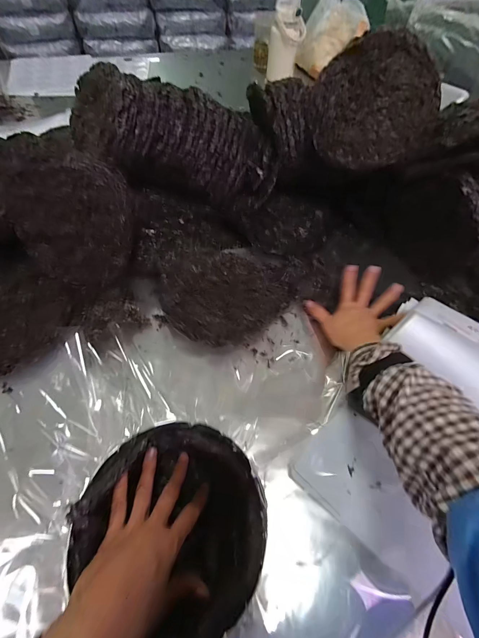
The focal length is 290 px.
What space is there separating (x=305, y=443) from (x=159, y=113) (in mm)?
582

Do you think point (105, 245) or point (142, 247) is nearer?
point (105, 245)

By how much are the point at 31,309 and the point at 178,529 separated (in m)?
0.395

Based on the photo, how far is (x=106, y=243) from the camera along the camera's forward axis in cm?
46.8

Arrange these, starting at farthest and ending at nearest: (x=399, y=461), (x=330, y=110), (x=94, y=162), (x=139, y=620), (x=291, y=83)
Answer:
(x=291, y=83), (x=330, y=110), (x=94, y=162), (x=399, y=461), (x=139, y=620)

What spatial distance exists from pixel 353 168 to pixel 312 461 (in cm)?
47.5

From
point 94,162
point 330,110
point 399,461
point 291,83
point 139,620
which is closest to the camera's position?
point 139,620

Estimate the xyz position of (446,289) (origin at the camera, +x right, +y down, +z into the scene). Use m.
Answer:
(0.418, -0.059, 0.584)

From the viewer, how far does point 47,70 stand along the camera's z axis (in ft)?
3.512

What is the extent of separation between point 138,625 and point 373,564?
0.887 ft

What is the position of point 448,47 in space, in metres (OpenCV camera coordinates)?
(0.720, -0.933, 0.995)

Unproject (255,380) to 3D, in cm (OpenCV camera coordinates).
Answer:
(2.6, 9.8, 46.4)

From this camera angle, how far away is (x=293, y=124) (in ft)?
1.779

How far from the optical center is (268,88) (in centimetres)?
56.4

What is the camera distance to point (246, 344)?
0.480 meters

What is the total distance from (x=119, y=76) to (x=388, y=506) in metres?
0.741

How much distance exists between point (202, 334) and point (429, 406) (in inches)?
12.06

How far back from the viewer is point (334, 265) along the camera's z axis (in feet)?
2.019

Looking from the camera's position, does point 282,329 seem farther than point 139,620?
Yes

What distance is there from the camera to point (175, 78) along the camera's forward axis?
3.578 ft

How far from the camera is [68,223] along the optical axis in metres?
0.469

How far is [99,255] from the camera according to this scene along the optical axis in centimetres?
48.0

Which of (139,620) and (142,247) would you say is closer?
(139,620)
